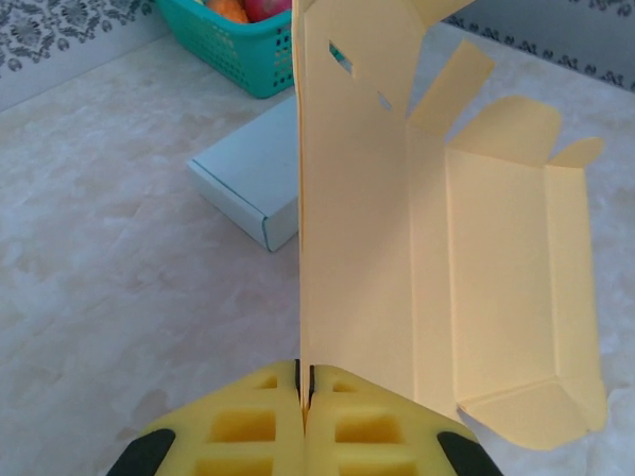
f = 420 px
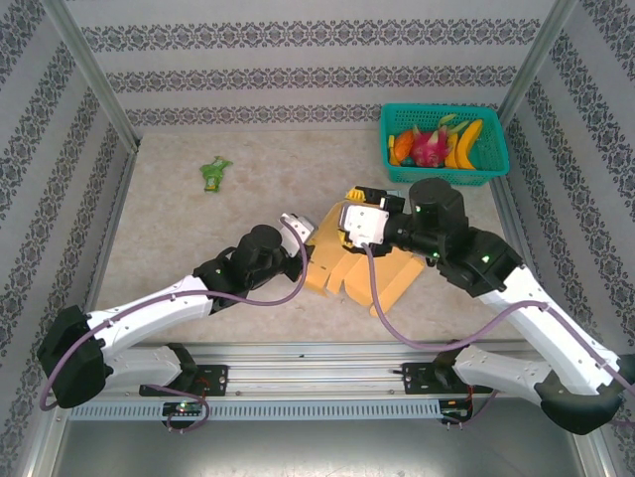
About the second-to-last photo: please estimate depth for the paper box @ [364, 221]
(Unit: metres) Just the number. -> 0.143
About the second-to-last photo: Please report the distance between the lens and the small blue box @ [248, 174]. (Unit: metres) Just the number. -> 0.353
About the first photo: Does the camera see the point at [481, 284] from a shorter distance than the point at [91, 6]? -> Yes.
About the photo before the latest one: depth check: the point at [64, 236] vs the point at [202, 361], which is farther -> point at [64, 236]
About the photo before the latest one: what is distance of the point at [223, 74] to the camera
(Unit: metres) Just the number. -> 0.509
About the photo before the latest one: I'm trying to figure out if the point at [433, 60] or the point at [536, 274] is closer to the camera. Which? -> point at [536, 274]
